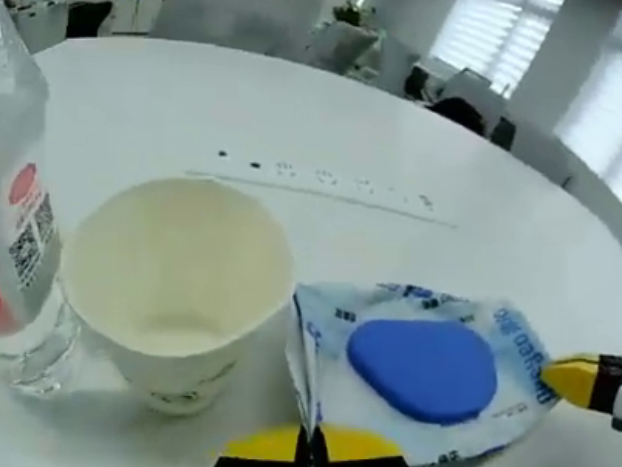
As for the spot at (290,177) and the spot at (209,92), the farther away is the spot at (209,92).
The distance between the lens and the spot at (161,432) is 0.126 metres.
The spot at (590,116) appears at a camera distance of 1.624 metres.
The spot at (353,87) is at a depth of 0.605 metres.
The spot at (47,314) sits 0.146 metres from the camera.
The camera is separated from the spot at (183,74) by 0.451 metres.
